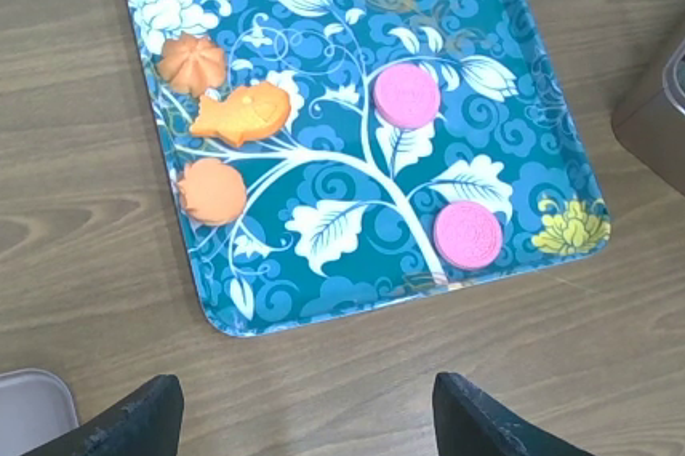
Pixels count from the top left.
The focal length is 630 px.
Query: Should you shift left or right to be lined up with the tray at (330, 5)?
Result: right
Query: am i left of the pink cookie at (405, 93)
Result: yes
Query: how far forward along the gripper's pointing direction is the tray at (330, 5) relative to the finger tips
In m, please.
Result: about 0.342 meters
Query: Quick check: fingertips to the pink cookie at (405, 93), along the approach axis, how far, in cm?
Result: about 28.6 centimeters
